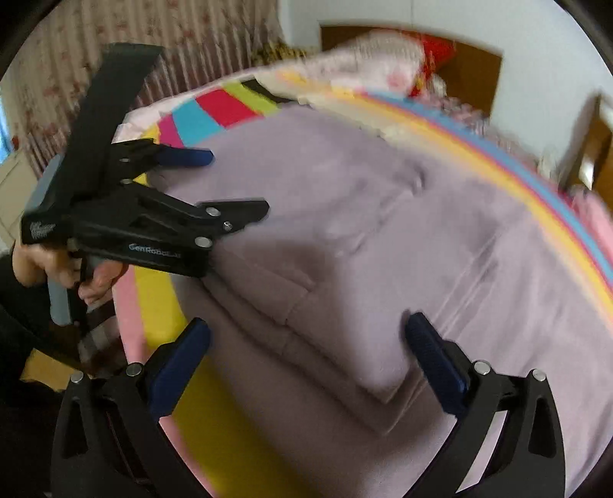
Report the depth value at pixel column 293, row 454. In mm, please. 88mm.
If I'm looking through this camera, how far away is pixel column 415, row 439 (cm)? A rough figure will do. Roughly 8cm.
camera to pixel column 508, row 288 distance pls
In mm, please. Roughly 127mm.
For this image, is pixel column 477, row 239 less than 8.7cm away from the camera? nope
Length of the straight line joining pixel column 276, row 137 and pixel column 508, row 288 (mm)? The distance is about 243mm.
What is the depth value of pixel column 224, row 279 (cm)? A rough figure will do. Its depth is about 13cm.
